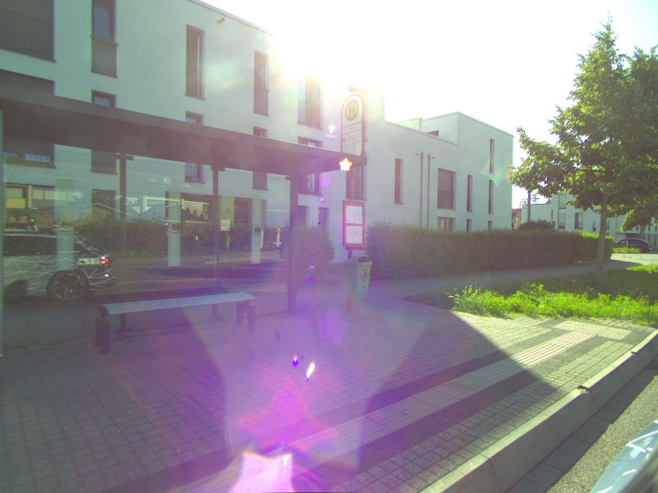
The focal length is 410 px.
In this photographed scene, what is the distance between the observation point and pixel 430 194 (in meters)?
24.0

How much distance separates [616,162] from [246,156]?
10897 millimetres

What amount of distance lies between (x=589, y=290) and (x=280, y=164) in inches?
337

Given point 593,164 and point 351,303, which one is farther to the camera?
point 593,164

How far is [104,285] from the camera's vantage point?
723cm

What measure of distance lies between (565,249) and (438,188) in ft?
24.1

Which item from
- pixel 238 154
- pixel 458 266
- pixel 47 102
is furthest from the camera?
pixel 458 266

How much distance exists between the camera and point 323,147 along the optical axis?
16.6 ft

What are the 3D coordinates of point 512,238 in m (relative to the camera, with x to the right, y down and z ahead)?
(7.63, -0.31, 17.38)

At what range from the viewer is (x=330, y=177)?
18.5m

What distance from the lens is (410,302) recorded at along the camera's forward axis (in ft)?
26.1

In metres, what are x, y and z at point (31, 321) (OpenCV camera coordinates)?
(-4.09, 0.99, 5.45)

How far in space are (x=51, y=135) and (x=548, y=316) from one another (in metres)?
7.79

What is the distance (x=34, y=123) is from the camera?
3.75m

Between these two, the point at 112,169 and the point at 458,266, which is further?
the point at 458,266

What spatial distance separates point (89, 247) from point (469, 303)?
6.99 meters

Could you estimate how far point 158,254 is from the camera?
25.7 feet

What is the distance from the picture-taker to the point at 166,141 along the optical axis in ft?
14.5

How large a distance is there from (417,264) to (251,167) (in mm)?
8444

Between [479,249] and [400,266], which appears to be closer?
[400,266]

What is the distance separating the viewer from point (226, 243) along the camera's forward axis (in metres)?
8.85

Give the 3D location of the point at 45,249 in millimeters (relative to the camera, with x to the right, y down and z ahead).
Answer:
(-4747, 41, 6638)

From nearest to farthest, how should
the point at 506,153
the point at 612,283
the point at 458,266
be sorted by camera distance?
the point at 612,283 → the point at 458,266 → the point at 506,153
